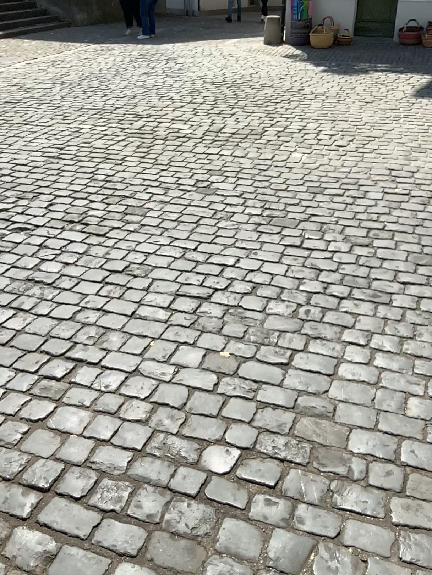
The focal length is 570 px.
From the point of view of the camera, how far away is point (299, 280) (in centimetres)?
301

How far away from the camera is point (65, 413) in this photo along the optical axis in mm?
2193

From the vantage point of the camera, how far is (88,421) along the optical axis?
7.06 ft

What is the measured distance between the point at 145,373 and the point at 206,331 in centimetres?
39

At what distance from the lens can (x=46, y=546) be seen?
171 cm

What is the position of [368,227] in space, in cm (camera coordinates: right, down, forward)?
(96, -38, 353)

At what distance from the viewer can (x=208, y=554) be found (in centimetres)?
167

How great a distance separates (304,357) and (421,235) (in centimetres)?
145

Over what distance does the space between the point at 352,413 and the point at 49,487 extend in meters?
1.12

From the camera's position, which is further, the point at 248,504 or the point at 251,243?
the point at 251,243

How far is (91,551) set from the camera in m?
1.69

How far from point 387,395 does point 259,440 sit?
0.57 meters

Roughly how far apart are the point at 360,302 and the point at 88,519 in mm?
1653

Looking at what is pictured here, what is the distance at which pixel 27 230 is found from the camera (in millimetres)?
3739

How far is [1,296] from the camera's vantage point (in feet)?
9.92

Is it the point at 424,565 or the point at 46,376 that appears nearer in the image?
the point at 424,565

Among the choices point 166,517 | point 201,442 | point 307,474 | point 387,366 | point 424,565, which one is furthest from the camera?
point 387,366

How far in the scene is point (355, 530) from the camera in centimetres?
172

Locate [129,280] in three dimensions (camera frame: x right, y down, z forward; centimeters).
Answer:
(-47, -4, 308)

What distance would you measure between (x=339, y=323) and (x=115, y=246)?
4.90ft

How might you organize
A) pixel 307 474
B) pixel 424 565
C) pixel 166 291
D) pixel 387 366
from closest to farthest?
pixel 424 565 < pixel 307 474 < pixel 387 366 < pixel 166 291

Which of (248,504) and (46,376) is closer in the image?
(248,504)

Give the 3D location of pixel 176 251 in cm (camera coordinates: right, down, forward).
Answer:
(-23, -21, 335)
